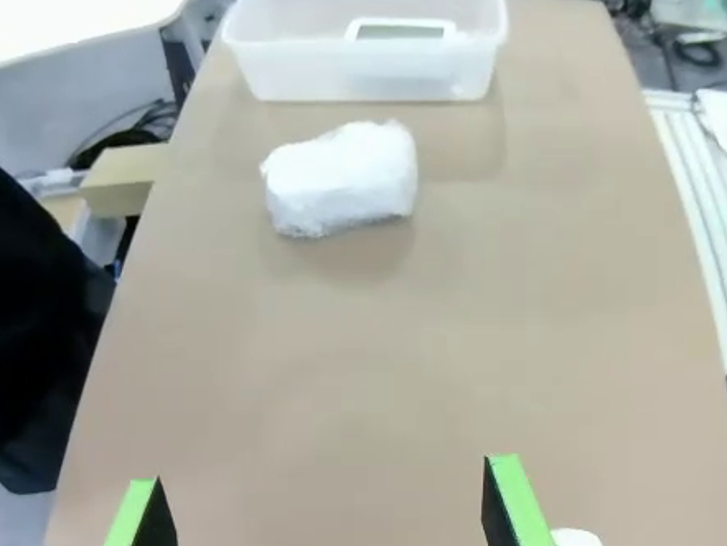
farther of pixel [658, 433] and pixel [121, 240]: pixel [121, 240]
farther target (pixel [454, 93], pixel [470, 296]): pixel [454, 93]
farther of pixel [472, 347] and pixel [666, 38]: pixel [666, 38]
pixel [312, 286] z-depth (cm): 56.6
